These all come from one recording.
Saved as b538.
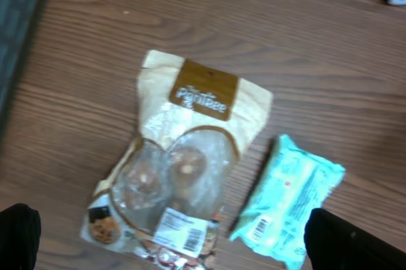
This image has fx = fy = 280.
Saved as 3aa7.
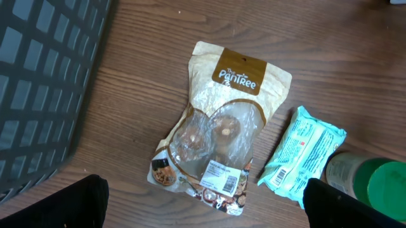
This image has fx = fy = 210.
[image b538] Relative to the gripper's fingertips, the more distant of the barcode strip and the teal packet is the teal packet.
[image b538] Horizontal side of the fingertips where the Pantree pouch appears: left
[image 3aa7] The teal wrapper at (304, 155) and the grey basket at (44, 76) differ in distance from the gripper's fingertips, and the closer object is the grey basket.
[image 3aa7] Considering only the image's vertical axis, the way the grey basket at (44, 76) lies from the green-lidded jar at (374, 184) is up.
